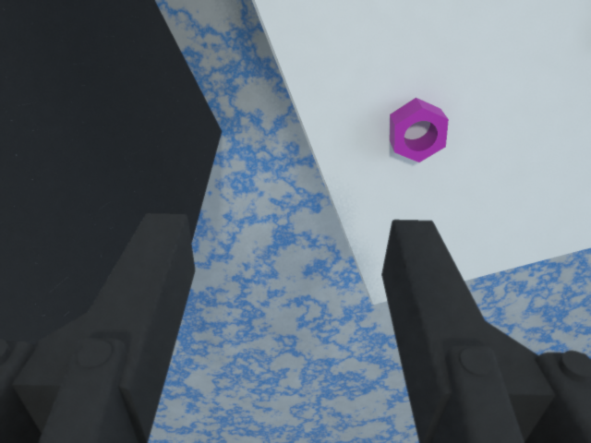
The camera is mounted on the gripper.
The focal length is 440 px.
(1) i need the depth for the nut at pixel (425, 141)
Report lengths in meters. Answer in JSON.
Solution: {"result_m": 0.341}
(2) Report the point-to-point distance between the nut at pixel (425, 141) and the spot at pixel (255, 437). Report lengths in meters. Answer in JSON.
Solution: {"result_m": 1.825}
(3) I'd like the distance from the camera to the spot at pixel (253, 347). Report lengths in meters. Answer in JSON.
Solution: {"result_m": 1.515}
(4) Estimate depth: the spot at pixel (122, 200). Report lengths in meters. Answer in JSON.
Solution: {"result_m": 0.553}
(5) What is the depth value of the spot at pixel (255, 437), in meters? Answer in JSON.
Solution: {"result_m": 1.865}
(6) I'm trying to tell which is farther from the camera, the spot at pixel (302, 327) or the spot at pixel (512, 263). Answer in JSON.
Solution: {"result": "spot at pixel (302, 327)"}
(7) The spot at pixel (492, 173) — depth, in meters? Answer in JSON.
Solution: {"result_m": 0.370}
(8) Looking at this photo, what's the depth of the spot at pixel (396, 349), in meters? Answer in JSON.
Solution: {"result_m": 1.534}
